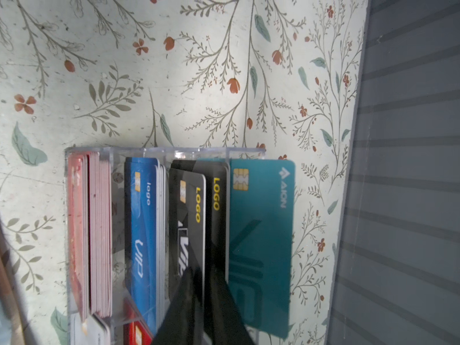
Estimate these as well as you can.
Q1. To guide a person at the camera from the black VIP card located at x=186, y=182 to the teal card located at x=262, y=178, do I say go right or left?
A1. right

Q2. If this image had been mistakenly mirrored left-to-right, on which side of the teal card located at x=262, y=178 would the black VIP card located at x=186, y=182 appear, right or left?
A2. right

